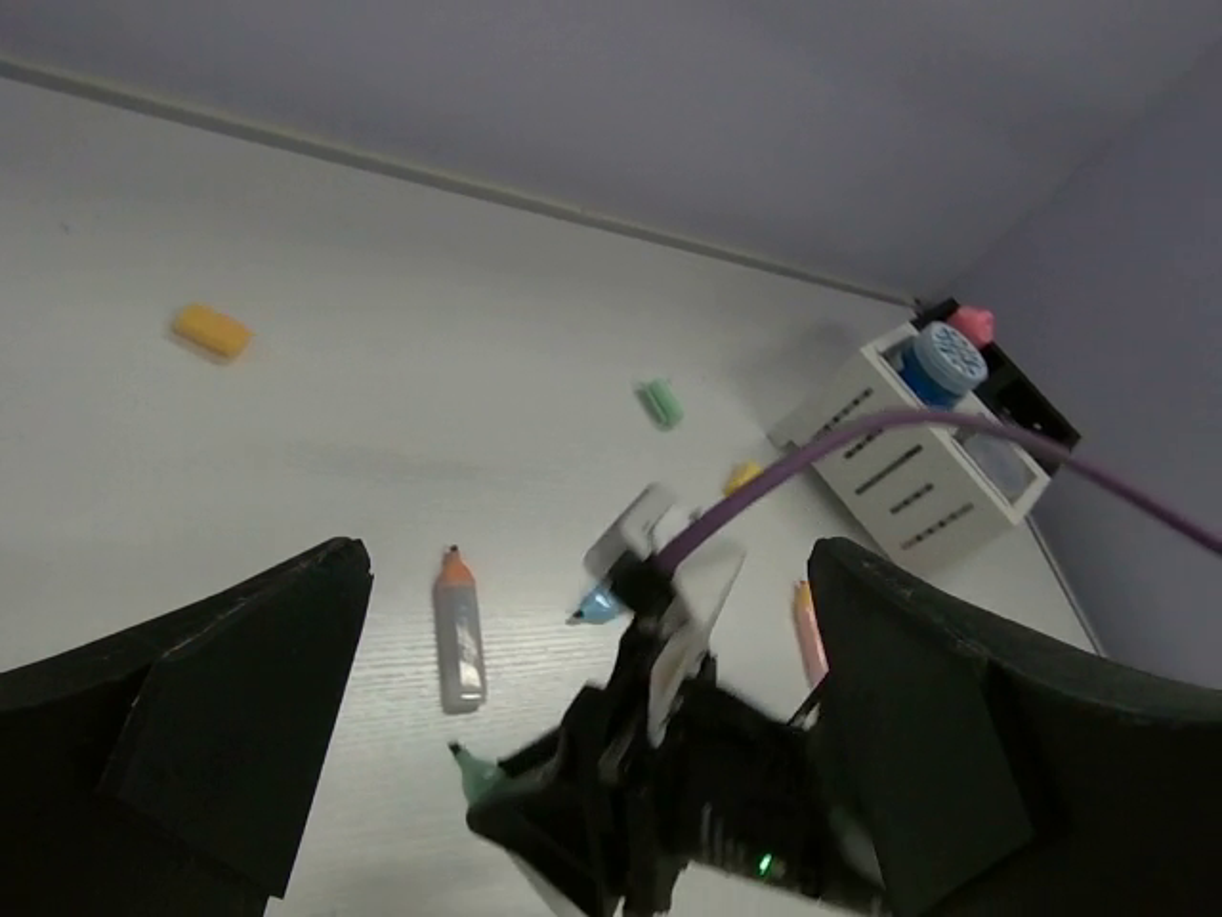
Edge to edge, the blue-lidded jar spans 61 mm.
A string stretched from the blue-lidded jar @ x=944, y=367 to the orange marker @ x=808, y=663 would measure 258 mm.
